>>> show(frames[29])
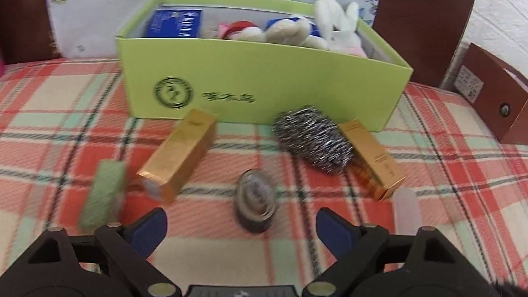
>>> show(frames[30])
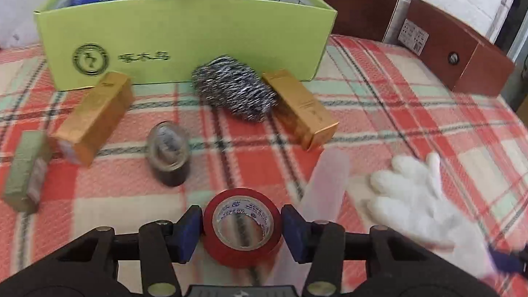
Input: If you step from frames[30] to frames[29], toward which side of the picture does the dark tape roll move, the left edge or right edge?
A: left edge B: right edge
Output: B
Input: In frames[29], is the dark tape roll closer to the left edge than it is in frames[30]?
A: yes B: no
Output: B
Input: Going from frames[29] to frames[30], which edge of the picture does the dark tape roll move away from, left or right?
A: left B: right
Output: B
